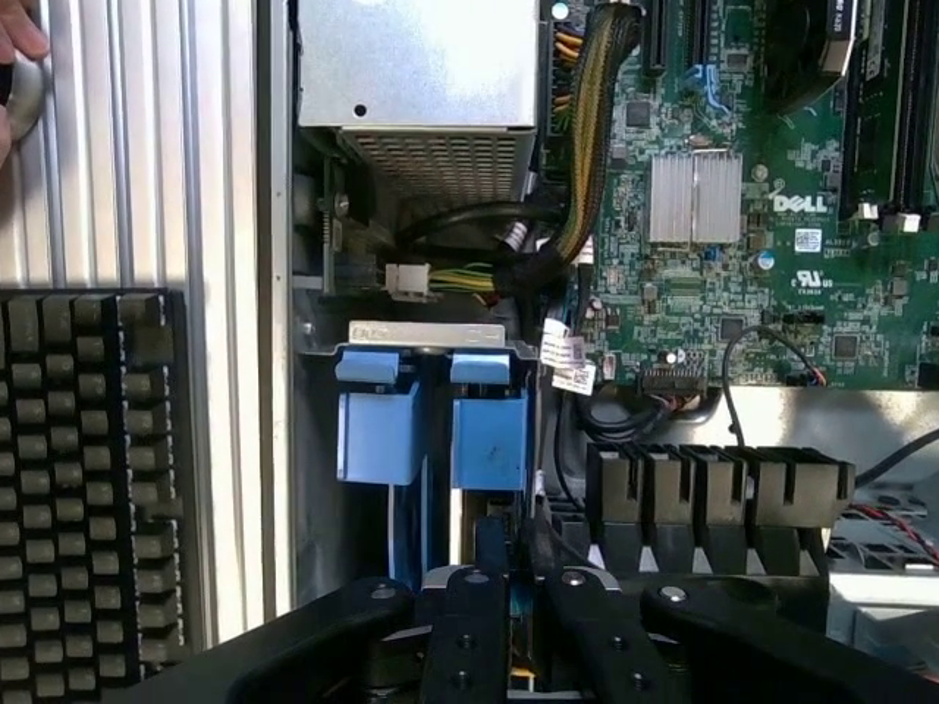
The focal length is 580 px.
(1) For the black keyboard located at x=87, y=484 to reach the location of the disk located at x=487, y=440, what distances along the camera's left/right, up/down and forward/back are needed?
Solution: right by 0.208 metres, then up by 0.043 metres, then back by 0.137 metres
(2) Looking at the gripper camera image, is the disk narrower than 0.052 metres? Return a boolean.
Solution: true
